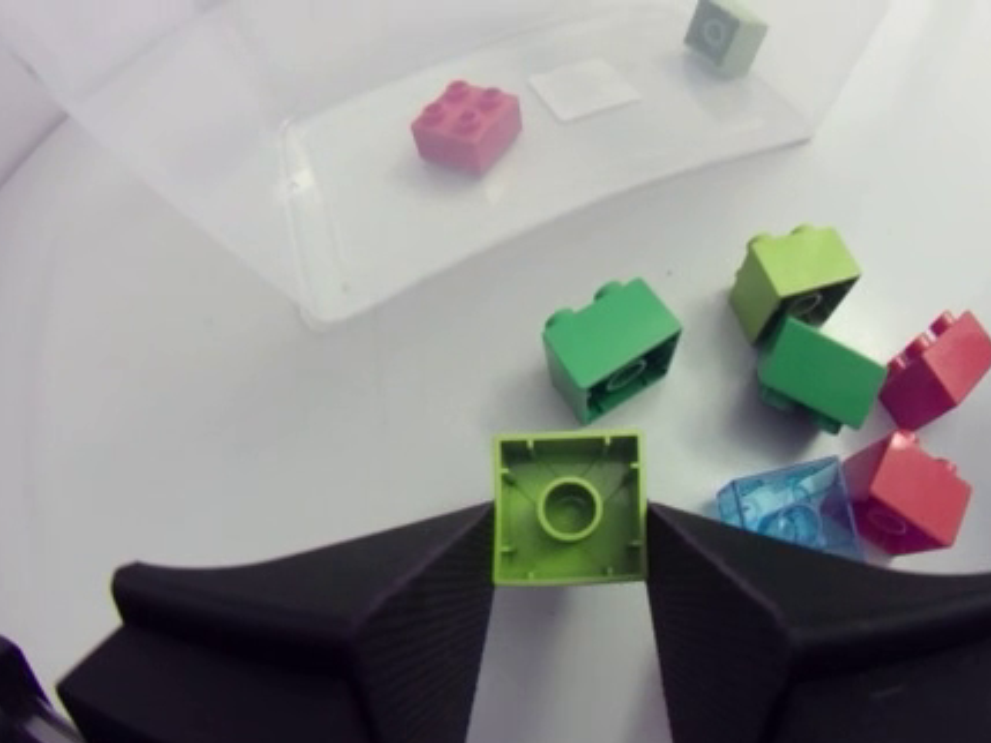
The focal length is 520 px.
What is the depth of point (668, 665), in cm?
8.1
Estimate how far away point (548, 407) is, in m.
0.158
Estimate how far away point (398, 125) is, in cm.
12.3
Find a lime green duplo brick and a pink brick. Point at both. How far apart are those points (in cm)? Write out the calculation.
Lime green duplo brick: pixel (569, 474), depth: about 10.9 cm
Pink brick: pixel (939, 370), depth: about 12.4 cm
Difference in the image plane: about 10.9 cm
Depth difference = 12.4 - 10.9 = 1.5 cm
Total distance = sqrt(difference in the image plane^2 + depth difference^2) = sqrt(10.9^2 + 1.5^2) = 11.0 cm
